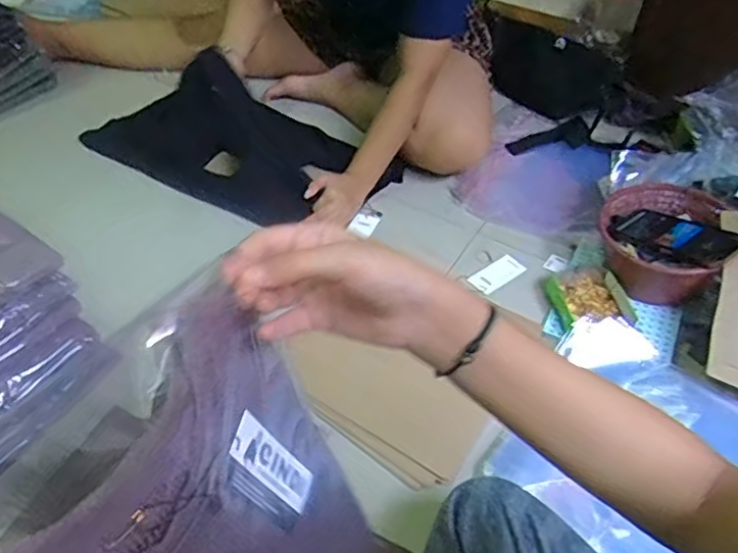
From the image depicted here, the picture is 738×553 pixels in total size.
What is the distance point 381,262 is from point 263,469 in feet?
0.45

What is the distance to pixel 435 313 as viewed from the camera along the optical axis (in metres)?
0.34

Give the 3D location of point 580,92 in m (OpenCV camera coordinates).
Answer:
(0.397, -0.346, 1.168)

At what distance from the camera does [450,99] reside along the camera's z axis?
1048 millimetres

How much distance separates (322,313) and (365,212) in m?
0.66

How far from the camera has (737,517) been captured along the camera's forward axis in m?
0.33

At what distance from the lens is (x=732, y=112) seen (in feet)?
2.72

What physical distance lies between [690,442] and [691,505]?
1.37 inches

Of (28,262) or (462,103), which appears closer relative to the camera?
(28,262)

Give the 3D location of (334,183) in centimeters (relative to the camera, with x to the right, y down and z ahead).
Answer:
(-5.3, -14.4, 96.5)

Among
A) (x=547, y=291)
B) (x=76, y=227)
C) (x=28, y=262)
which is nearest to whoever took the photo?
(x=28, y=262)

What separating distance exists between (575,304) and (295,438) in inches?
22.78

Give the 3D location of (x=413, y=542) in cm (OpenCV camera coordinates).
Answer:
(4.6, 27.4, 64.2)

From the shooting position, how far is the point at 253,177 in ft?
3.58

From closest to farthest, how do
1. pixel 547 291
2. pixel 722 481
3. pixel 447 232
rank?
pixel 722 481
pixel 547 291
pixel 447 232

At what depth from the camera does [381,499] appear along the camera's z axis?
69.5cm

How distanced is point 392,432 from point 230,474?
406 mm

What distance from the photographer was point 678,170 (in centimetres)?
96.3

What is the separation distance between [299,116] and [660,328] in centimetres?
77.3

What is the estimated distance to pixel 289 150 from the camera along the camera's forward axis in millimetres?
1084

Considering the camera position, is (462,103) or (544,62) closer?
(462,103)

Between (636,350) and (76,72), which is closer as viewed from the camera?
(636,350)

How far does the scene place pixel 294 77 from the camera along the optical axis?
3.969 feet
